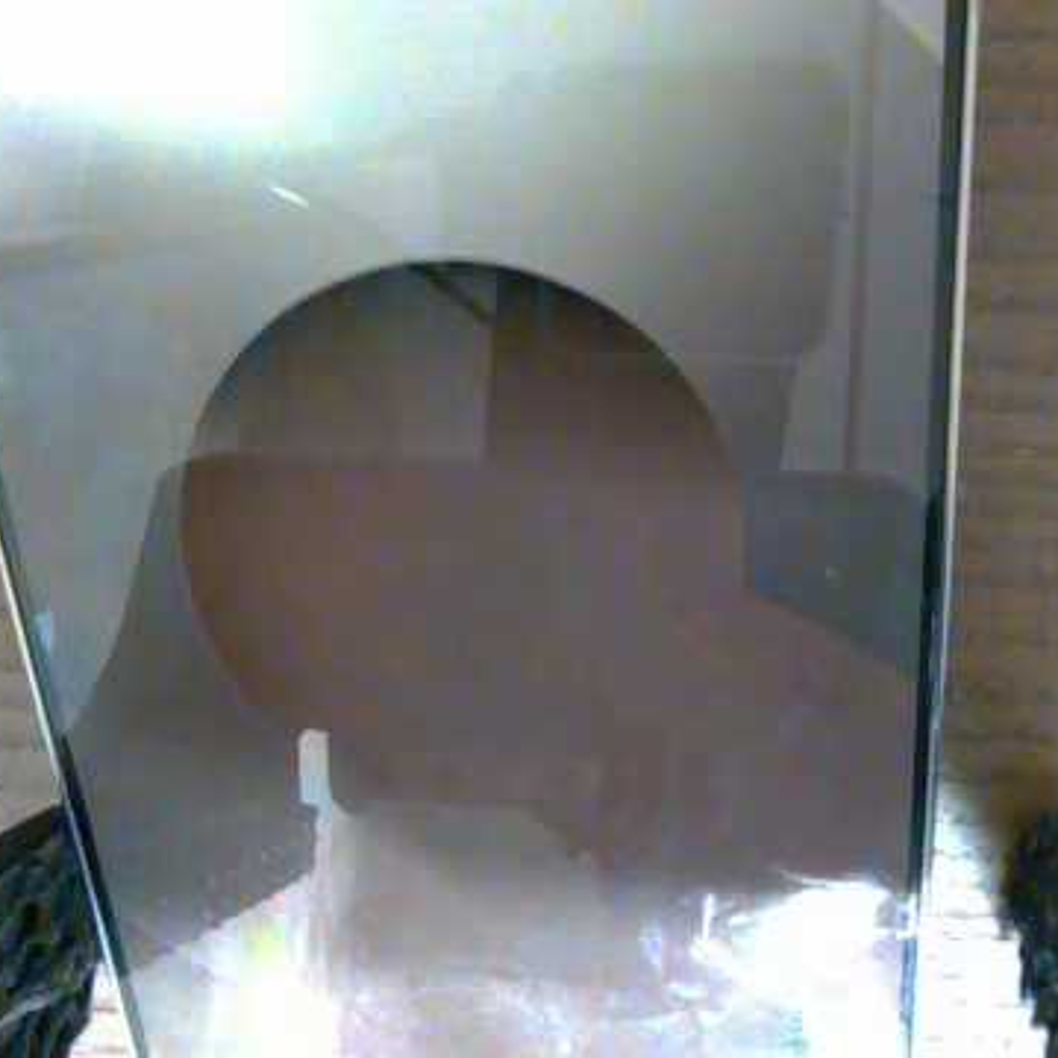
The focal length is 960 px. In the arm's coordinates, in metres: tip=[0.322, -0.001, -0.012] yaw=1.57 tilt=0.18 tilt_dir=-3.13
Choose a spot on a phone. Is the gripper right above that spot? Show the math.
Phone: pixel (509, 586)
Where the gripper would land: (566, 867)
Error right in the picture ≈ -0.006 m
Error up in the picture ≈ 0.030 m
Picture right, in the arm's axes = (cos(yaw), sin(yaw)) = (cos(1.57), sin(1.57)) = (0.001, 1.000)
Picture up, in the arm's axes = (-sin(yaw), cos(yaw)) = (-1.000, 0.001)
Move = error right · picture right + error up · picture up = -0.006 · (0.001, 1.000) + 0.030 · (-1.000, 0.001) = (-0.030, -0.006) m
New position = tip + move = (0.322, -0.001) + (-0.030, -0.006) = (0.292, -0.007) m
Length of the move = √((-0.030)² + (-0.006)²) = 0.031 m
Lined up (within 0.02 m)? 0.031 ≥ 0.02, so no
